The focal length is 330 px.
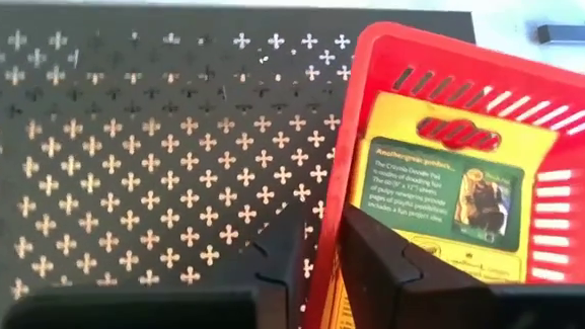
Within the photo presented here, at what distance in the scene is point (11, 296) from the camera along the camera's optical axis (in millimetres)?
124

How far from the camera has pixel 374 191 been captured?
12.7 centimetres

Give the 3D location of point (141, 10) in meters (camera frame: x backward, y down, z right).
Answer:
(-0.148, -0.071, -0.069)

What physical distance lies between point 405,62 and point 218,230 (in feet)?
0.312

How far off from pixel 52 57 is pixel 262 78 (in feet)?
0.299

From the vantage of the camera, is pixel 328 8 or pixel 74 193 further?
pixel 328 8

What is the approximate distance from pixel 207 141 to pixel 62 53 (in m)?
0.074

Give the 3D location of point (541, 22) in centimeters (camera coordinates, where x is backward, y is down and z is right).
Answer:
(-17.7, -7.8, 13.7)

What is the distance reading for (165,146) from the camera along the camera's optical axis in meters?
0.140

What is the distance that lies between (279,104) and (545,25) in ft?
0.495

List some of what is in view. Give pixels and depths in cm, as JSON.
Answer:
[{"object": "red tray", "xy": [446, 132], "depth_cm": 12.9}, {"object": "small yellow box", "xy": [446, 198], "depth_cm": 12.9}]

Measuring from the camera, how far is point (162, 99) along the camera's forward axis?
0.143 meters

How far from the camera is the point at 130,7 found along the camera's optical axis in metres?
0.148

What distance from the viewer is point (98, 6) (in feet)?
0.480

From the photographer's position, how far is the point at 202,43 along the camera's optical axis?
0.492 feet

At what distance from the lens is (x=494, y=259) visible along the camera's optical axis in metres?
0.128

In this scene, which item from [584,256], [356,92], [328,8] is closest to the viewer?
[356,92]
